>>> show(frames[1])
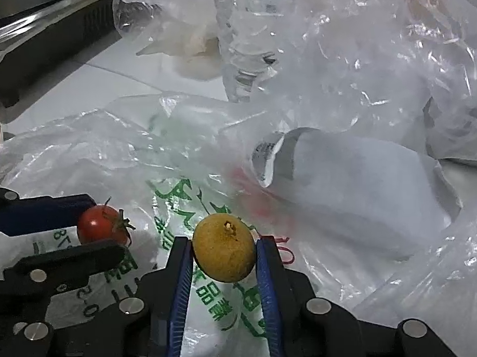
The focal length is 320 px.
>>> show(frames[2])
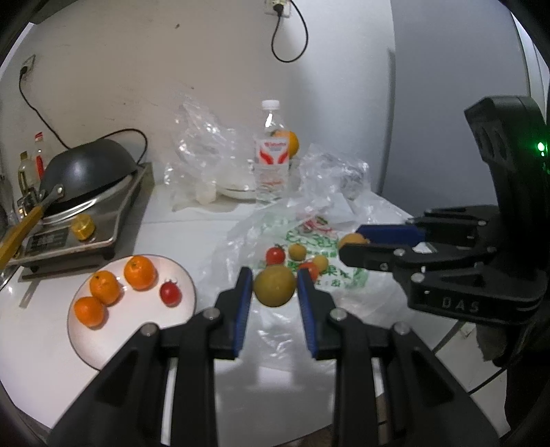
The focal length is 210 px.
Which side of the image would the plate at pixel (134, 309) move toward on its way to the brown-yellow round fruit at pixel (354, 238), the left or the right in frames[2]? right
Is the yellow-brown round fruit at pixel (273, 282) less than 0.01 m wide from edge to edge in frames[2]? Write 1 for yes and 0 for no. 0
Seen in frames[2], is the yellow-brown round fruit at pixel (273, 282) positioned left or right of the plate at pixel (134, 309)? right
